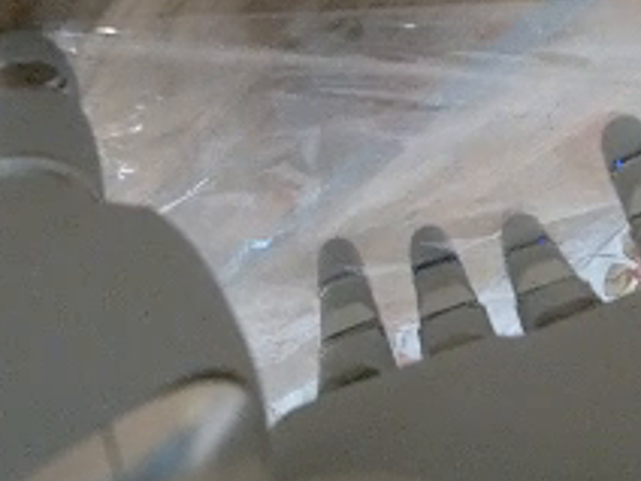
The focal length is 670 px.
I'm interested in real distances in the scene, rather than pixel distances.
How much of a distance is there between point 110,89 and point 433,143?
11.9cm

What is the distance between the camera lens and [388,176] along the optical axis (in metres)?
0.240

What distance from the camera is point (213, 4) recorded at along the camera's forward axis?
0.149m

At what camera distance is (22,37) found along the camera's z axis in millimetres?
138

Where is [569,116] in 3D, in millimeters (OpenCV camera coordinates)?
(96, -44, 251)

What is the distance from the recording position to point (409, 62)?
0.588 feet

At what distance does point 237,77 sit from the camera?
15.9 cm

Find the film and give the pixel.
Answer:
[400,95]

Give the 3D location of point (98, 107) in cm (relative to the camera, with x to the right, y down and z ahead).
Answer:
(-5.0, -2.8, 15.3)

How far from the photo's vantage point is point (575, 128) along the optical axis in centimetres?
26.4

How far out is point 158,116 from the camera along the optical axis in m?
0.163

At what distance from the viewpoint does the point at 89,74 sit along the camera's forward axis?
14.6 centimetres
